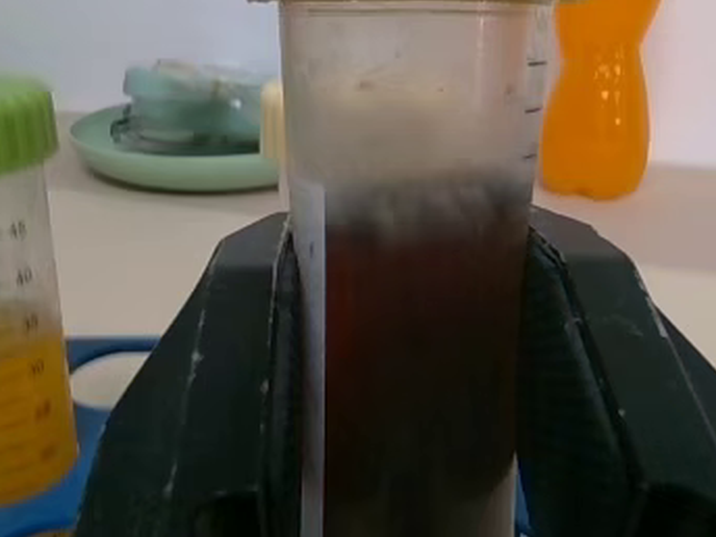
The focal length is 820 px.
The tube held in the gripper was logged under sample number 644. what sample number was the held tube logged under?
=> It was logged under sample number 644.
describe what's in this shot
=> A black gripper holds a clear tube of dark brownish liquid, with a green-capped tube of orange liquid in a blue rack at left and a pale green plate and an orange bottle on the table behind.
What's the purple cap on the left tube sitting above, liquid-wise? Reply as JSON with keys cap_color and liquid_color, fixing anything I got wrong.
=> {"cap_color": "green", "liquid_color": "orange"}
Estimate the camera's range to pixel 481,373. I need it in cm.
=> 8.0
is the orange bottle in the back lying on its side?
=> No, it's standing upright.
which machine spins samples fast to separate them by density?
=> A centrifuge
